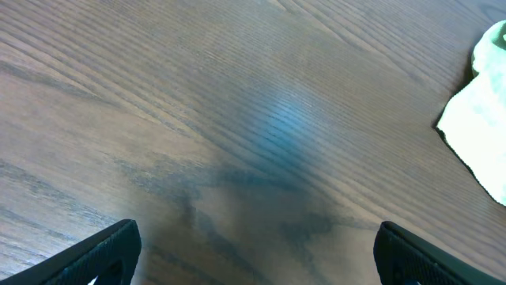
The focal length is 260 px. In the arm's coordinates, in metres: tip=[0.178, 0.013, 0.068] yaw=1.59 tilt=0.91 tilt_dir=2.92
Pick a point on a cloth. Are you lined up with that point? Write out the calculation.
Cloth: pixel (471, 123)
Where the gripper would land, going straight down: (214, 243)
Error right in the image ≈ 0.284 m
Error up in the image ≈ 0.133 m
Image right, in the arm's axes = (cos(yaw), sin(yaw)) = (cos(1.59), sin(1.59)) = (-0.019, 1.000)
Image up, in the arm's axes = (-sin(yaw), cos(yaw)) = (-1.000, -0.019)
Move = error right * image right + error up * image up = 0.284 * (-0.019, 1.000) + 0.133 * (-1.000, -0.019) = (-0.138, 0.281) m
Goal = tip + move = (0.178, 0.013) + (-0.138, 0.281) = (0.040, 0.294) m
Distance to move = sqrt((-0.138)^2 + 0.281^2) = 0.313 m
Lined up (within 0.02 m)? 0.313 >= 0.02, so no
